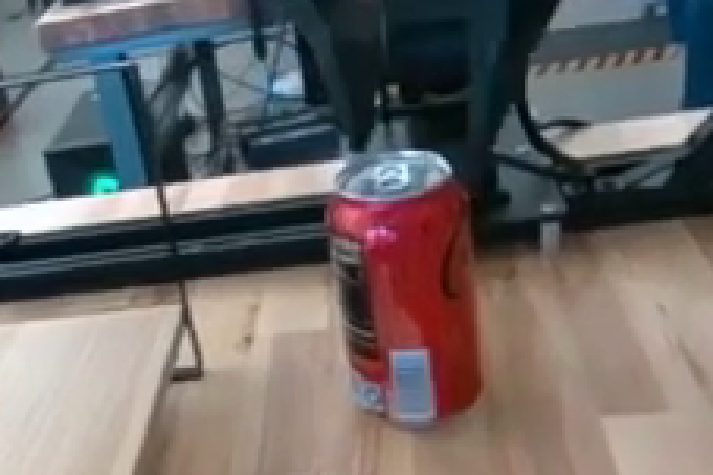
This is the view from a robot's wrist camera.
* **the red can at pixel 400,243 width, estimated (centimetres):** 6
